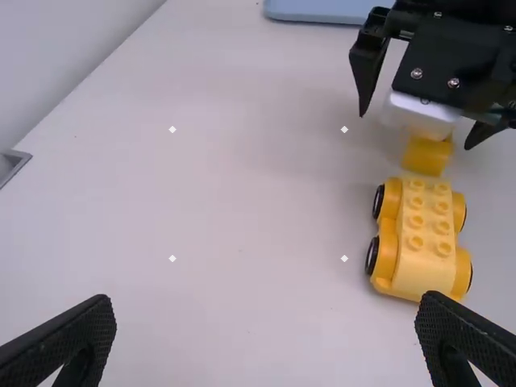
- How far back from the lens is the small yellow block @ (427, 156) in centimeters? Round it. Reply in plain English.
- Along the camera's viewing axis, the small yellow block @ (427, 156) is 27 cm out.
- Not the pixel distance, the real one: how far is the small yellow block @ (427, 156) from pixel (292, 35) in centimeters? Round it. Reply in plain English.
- The vector from the small yellow block @ (427, 156) to pixel (292, 35) has a length of 28 cm.
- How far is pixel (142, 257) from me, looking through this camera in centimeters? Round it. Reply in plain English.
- Pixel (142, 257) lies at roughly 24 cm from the camera.
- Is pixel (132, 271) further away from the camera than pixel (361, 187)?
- No
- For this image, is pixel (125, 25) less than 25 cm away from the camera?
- No
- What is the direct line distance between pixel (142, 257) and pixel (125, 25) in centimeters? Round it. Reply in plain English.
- In the real scene, pixel (142, 257) and pixel (125, 25) are separated by 40 cm, point to point.
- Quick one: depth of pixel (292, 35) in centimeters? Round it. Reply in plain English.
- The z-distance from the camera to pixel (292, 35) is 44 cm.
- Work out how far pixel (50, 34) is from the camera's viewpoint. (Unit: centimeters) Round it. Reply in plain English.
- Pixel (50, 34) appears at a camera distance of 37 cm.
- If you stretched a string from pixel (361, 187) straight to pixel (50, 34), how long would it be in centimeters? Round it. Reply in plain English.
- The estimated distance from pixel (50, 34) to pixel (361, 187) is 39 cm.
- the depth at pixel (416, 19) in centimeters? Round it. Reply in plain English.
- In camera coordinates, pixel (416, 19) has a depth of 21 cm.
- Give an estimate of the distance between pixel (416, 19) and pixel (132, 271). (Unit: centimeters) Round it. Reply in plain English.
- A string stretched from pixel (416, 19) to pixel (132, 271) would measure 27 cm.
